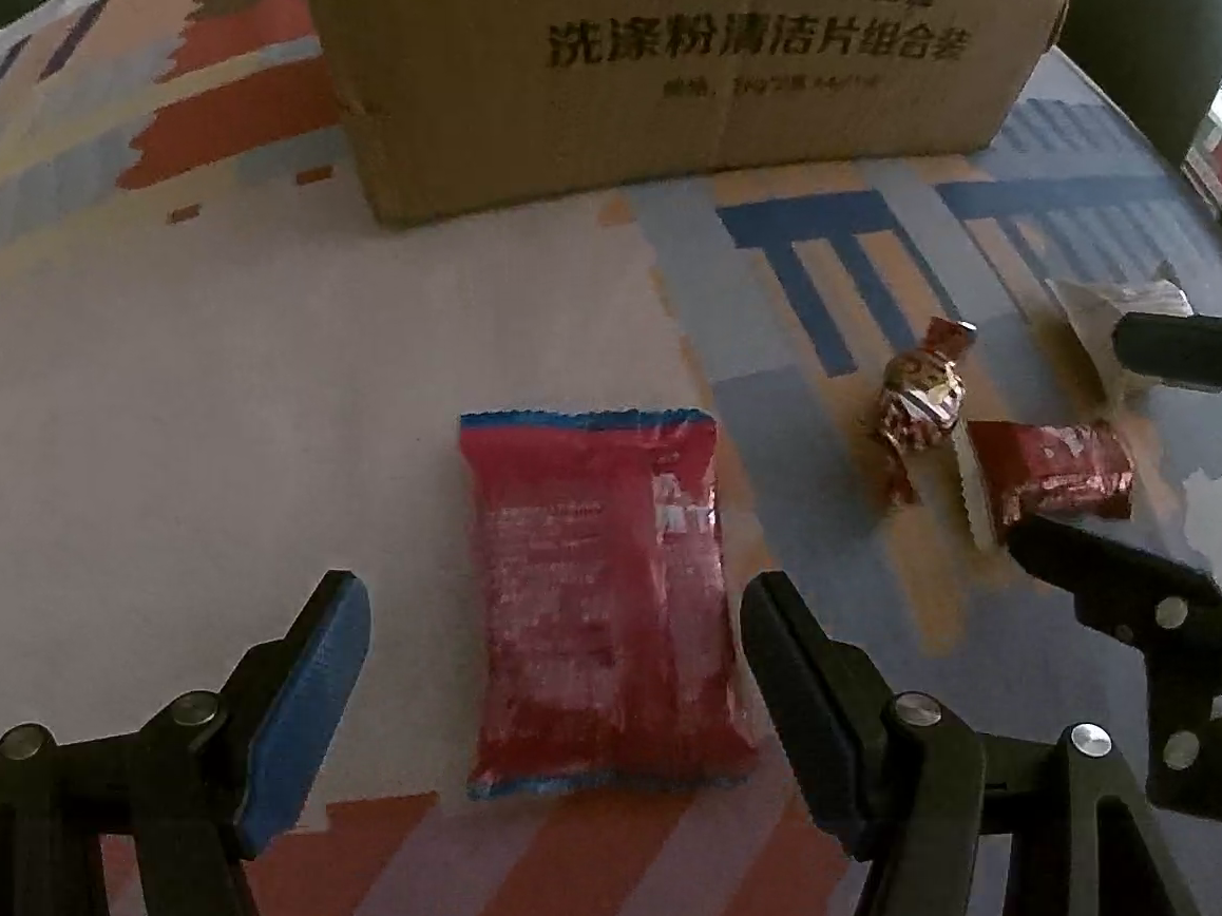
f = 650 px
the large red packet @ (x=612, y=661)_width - 0.046 m
